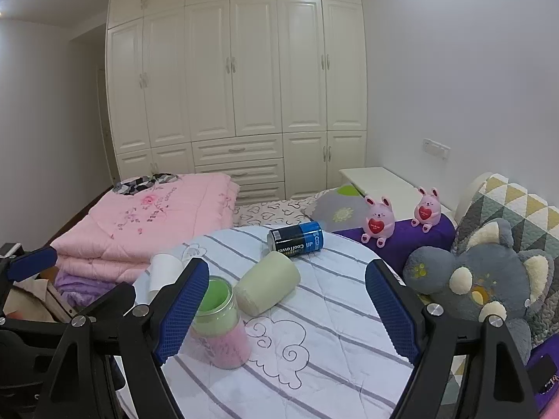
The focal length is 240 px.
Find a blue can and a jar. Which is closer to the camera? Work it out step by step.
Blue can: at (299, 239), depth ≈ 48.3 cm
Jar: at (217, 325), depth ≈ 22.5 cm
Depths: 22.5 < 48.3
Closer to the camera: jar
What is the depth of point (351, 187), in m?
1.465
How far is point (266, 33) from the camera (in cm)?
159.1
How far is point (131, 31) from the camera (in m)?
1.371
